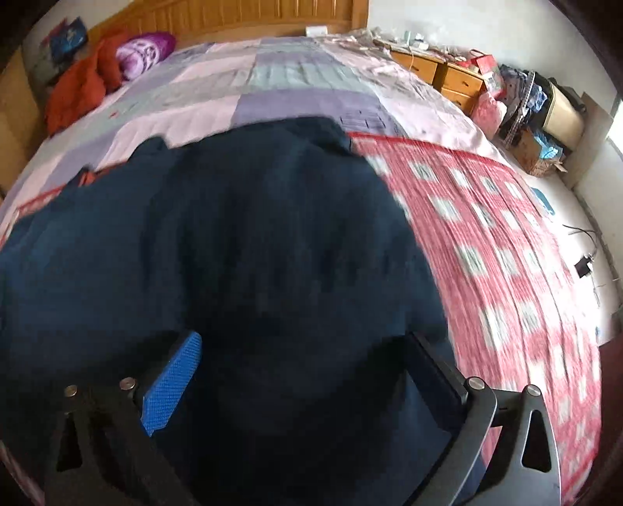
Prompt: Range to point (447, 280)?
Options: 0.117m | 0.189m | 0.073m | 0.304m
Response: 0.189m

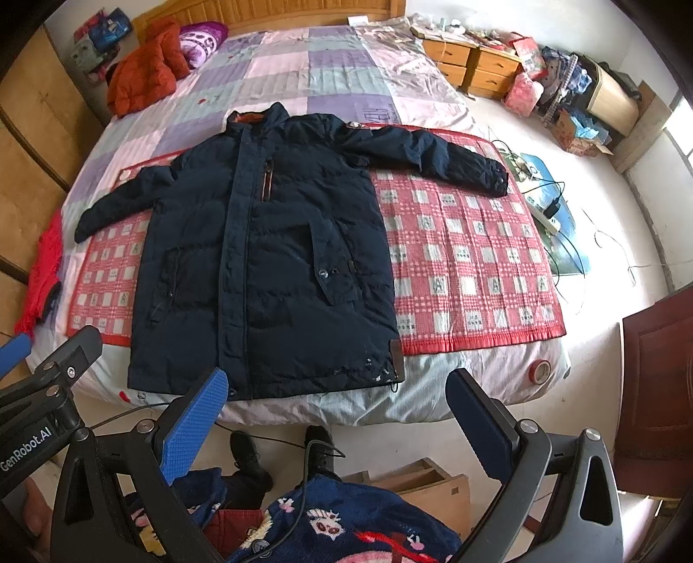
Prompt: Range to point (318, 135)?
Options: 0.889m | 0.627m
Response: 0.627m

